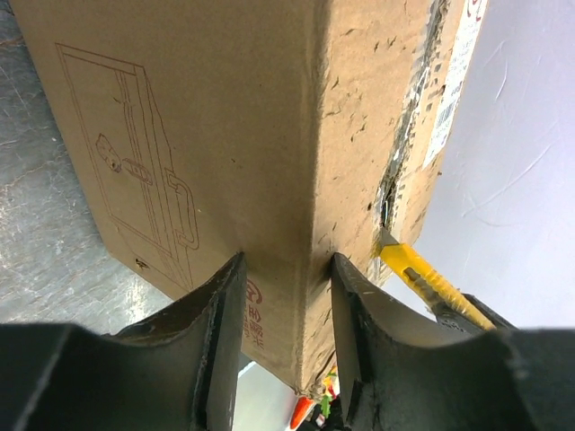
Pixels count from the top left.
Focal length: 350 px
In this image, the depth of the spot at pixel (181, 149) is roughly 5.4 inches.
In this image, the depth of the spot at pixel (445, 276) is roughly 30.8 inches.
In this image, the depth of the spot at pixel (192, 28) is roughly 4.1 inches.
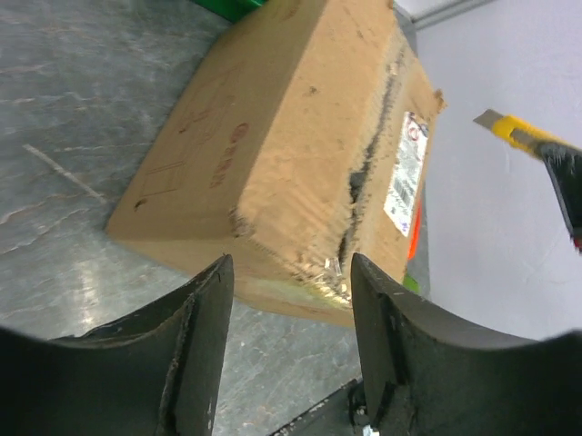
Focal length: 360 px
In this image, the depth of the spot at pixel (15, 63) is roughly 10.4 inches.
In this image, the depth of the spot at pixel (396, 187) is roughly 12.0 inches.
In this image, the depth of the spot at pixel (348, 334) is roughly 22.6 inches.
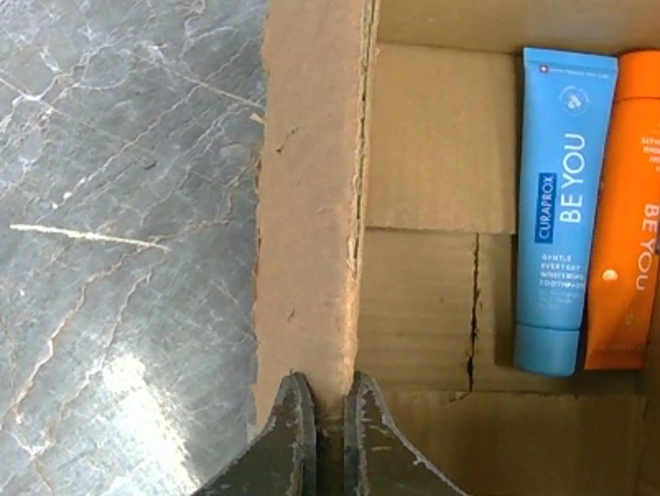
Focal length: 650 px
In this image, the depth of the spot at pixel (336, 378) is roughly 5.0 inches.
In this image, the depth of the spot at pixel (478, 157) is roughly 12.1 inches.
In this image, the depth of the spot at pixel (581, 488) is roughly 12.0 inches.
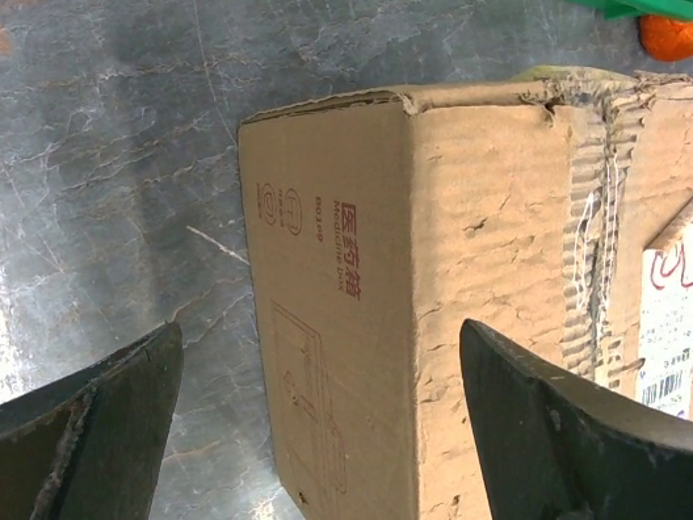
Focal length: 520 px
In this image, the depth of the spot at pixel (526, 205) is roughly 7.3 inches.
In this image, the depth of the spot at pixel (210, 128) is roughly 12.2 inches.
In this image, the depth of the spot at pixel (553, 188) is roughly 7.5 inches.
